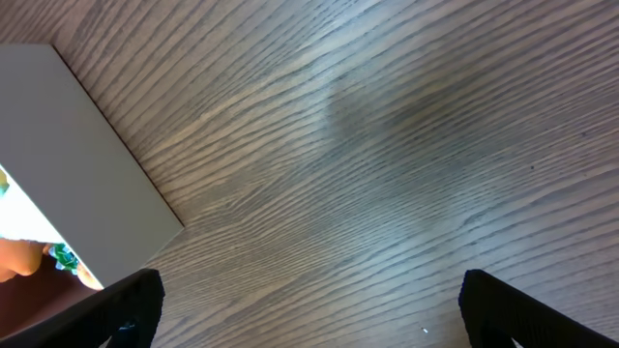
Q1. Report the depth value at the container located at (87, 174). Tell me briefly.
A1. I'd estimate 23.4 cm.

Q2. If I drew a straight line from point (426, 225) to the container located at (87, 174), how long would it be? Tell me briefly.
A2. 25.9 cm or so.

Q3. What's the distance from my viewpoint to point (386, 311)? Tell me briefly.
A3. Around 27.8 cm.

